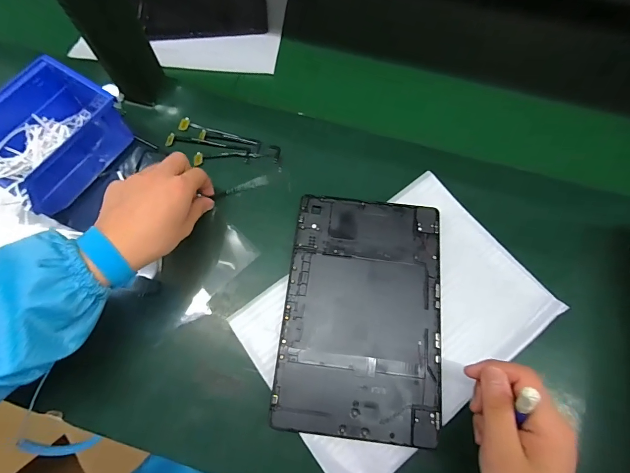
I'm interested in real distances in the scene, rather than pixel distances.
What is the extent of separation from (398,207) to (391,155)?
3.04 inches

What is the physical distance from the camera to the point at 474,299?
1.159 ft

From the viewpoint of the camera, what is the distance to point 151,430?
322 mm

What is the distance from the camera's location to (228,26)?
500mm

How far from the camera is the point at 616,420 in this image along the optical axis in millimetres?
330

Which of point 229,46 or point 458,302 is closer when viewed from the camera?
point 458,302

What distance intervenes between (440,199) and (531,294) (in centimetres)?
13.3

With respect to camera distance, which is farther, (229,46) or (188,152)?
(229,46)

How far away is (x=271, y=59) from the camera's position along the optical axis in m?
0.475

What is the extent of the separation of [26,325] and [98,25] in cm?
30.3

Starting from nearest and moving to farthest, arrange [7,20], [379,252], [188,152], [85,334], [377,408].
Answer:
[85,334] < [377,408] < [379,252] < [188,152] < [7,20]

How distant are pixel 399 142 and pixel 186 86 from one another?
0.283m

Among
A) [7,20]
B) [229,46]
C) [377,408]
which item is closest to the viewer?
[377,408]

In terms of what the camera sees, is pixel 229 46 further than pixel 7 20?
No

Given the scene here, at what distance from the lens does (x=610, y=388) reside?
0.344m

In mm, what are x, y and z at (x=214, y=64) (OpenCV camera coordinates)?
(-135, -231, 466)

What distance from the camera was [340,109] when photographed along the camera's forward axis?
450mm

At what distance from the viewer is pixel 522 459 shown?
235 millimetres

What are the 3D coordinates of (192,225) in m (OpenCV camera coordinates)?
(-0.123, -0.011, 0.348)

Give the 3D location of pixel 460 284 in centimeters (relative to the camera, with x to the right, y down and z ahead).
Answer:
(15.0, 4.9, 35.7)

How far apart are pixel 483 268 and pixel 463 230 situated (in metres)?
0.046

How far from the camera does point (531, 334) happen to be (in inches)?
13.12

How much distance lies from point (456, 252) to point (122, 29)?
0.434 metres
